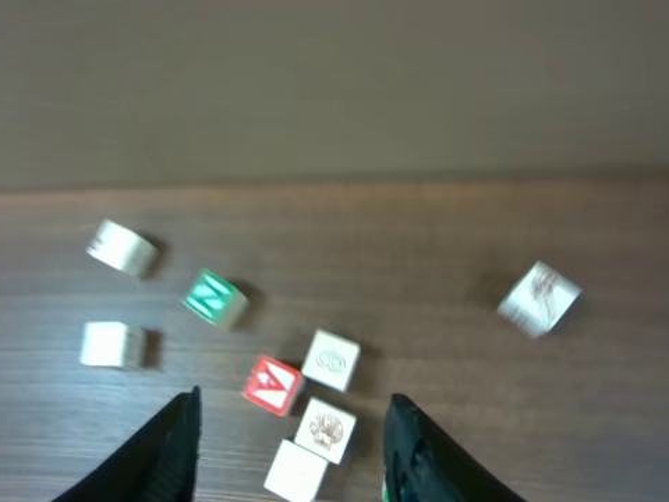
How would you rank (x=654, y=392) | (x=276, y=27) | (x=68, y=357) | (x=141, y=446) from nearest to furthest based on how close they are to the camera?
(x=141, y=446) → (x=276, y=27) → (x=654, y=392) → (x=68, y=357)

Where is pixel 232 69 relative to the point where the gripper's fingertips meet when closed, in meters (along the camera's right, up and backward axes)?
(-0.051, 0.141, -0.164)

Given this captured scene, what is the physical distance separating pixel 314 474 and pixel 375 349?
3.74 inches

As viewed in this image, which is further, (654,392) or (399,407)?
(654,392)

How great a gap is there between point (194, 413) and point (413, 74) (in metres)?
0.23

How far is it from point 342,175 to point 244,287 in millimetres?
121

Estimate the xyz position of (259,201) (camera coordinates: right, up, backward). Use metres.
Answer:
(-0.064, 0.042, -0.381)

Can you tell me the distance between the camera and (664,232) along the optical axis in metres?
0.34

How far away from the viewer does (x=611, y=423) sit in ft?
1.00

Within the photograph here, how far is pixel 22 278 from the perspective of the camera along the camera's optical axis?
1.226 feet

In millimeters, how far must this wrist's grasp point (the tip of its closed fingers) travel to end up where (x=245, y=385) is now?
248

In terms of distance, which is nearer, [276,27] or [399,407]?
[399,407]

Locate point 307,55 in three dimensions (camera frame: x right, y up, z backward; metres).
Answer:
(-0.015, 0.108, -0.249)

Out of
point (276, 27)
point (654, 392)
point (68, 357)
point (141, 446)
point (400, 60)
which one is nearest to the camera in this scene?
point (141, 446)

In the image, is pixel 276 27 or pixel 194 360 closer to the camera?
pixel 276 27

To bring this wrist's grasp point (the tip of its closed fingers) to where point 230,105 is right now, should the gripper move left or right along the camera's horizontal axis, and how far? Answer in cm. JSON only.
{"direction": "left", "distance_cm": 5.9}

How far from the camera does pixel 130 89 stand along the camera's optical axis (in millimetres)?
274

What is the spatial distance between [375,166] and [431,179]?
4.9 centimetres

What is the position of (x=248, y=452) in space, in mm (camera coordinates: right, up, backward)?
(-60, -141, -312)

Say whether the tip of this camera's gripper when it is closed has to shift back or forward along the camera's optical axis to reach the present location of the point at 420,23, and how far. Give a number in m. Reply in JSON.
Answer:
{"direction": "forward", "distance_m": 0.135}

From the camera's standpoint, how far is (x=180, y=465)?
78 mm

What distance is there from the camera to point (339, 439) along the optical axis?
283 mm

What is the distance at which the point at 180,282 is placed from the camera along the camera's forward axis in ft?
1.18

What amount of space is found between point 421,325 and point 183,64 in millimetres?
235

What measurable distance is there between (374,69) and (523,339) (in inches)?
8.18

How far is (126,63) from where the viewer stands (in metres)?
0.25

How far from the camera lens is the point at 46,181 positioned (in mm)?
391
